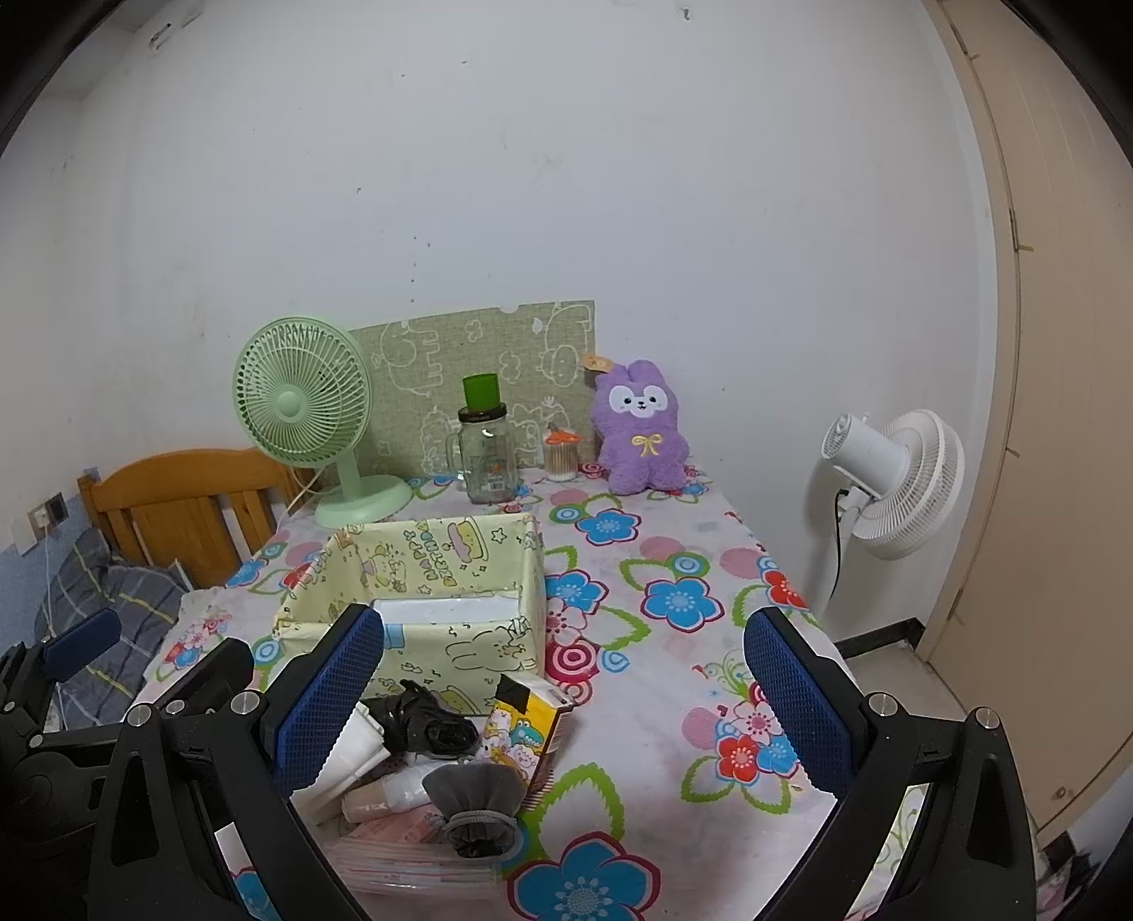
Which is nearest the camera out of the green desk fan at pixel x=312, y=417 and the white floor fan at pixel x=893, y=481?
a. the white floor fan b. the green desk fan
b. the green desk fan
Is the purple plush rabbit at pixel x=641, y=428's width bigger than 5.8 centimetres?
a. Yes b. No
a. Yes
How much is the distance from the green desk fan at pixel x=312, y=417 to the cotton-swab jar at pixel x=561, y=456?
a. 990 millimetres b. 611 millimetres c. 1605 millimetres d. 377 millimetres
d. 377 millimetres
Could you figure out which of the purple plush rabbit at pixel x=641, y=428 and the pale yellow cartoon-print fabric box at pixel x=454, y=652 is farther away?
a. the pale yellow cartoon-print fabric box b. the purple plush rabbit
b. the purple plush rabbit
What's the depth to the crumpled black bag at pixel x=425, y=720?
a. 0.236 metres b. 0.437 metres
a. 0.236 metres
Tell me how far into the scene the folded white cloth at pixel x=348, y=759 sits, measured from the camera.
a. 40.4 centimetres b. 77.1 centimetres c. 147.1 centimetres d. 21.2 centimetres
d. 21.2 centimetres
